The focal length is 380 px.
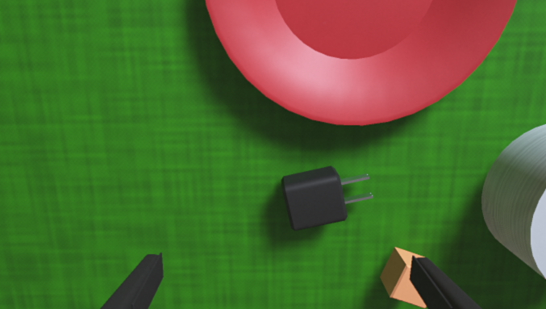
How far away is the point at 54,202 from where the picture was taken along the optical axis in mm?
248

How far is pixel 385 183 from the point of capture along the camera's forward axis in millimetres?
247

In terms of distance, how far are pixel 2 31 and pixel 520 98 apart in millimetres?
316

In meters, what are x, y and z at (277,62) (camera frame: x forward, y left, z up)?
(0.214, -0.002, 0.052)

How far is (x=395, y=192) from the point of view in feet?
0.81

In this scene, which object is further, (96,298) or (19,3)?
(96,298)

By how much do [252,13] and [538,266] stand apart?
0.21 metres

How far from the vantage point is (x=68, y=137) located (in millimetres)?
237

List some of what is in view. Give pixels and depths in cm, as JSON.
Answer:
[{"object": "plate", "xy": [359, 30], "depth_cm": 21.9}, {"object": "charger", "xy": [318, 197], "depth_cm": 22.3}, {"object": "block", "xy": [400, 277], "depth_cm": 23.7}]

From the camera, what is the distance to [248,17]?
0.21 m

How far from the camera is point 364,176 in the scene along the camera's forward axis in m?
0.23

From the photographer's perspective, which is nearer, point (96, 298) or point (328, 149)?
point (328, 149)

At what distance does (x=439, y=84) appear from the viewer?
211 millimetres

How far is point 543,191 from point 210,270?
0.671 ft

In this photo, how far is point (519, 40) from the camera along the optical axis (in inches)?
8.87

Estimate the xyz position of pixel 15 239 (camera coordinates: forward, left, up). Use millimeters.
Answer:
(254, 176, -58)

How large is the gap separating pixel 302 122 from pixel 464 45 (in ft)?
0.33
